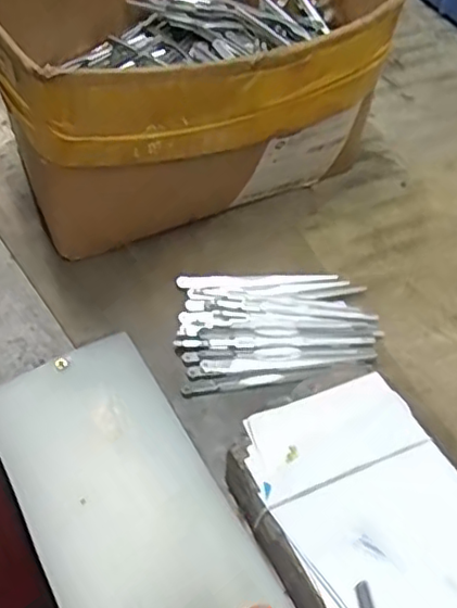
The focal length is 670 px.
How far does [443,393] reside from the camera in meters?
0.41

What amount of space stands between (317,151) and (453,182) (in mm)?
122

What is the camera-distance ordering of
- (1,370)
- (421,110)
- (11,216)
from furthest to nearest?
(421,110) > (11,216) > (1,370)

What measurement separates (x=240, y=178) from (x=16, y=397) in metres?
0.19

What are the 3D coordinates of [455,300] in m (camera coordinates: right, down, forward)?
(0.144, -0.004, 0.446)

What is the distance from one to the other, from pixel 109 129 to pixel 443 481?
0.24 metres

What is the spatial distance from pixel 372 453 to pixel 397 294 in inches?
5.40

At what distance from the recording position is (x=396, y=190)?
0.49 m

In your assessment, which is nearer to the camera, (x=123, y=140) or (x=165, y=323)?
(x=123, y=140)

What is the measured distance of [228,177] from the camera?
0.41m

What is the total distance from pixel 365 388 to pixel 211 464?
0.09m

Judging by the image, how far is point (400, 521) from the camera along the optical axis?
1.060 ft

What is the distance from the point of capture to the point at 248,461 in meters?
0.34

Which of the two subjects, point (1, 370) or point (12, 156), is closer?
point (1, 370)

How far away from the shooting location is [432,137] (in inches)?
20.80

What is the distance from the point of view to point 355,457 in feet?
1.10

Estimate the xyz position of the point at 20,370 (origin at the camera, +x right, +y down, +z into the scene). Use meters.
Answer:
(-0.124, 0.039, 0.397)

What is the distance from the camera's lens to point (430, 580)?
0.31 metres

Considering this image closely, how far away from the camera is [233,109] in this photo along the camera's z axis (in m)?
0.35

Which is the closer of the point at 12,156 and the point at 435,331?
the point at 435,331

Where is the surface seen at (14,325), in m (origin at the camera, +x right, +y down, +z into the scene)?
(-0.133, 0.013, 0.413)

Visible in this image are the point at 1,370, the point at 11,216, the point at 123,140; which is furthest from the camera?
the point at 11,216

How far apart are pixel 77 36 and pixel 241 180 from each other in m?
0.18
